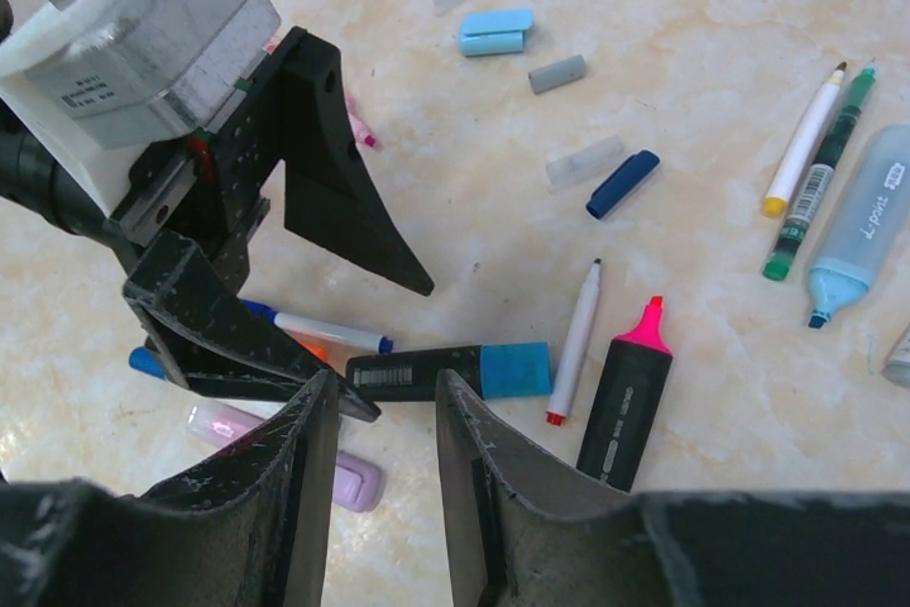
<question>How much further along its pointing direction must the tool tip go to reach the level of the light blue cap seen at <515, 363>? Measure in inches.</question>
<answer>About 2.7 in.</answer>
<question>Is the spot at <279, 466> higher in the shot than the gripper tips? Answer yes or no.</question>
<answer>No.</answer>
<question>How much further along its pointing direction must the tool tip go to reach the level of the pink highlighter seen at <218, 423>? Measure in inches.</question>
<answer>About 2.6 in.</answer>
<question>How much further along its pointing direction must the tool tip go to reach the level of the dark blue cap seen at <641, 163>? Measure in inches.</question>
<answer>About 6.1 in.</answer>
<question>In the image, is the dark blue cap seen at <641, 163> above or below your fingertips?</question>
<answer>Above.</answer>
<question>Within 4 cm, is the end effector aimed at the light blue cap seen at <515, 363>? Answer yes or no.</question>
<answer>No.</answer>
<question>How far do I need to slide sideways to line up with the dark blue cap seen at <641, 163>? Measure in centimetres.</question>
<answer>Right: 12.7 cm.</answer>
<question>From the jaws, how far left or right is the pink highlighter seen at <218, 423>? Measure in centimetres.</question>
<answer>Left: 9.9 cm.</answer>
